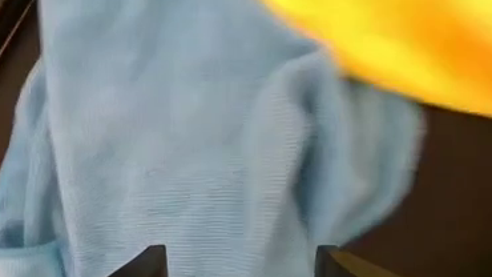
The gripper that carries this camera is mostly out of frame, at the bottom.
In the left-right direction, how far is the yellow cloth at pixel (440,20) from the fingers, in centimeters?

right by 9 centimeters

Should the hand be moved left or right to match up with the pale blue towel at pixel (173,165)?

left

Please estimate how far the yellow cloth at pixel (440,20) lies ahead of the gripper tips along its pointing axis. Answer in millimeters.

approximately 102 millimeters

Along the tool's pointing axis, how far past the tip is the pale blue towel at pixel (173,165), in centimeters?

approximately 14 centimeters

